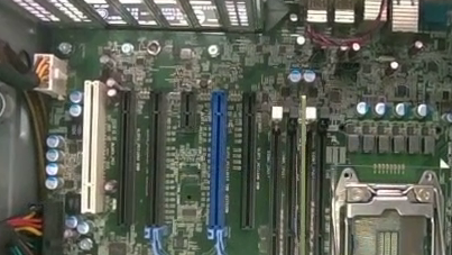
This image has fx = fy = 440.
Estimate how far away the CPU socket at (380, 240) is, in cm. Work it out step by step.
Physical span ≈ 7.7 cm
Edge pixels: (332, 244), (443, 237)
Span in pixels = √((443 − 332)² + (244 − 237)²) = 111 px
Depth = focal length × physical span ÷ span in pixels = 440 × 7.7 ÷ 111 = 30.5 cm
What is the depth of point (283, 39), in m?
0.301
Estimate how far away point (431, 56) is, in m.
0.304
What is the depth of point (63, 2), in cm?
25.4
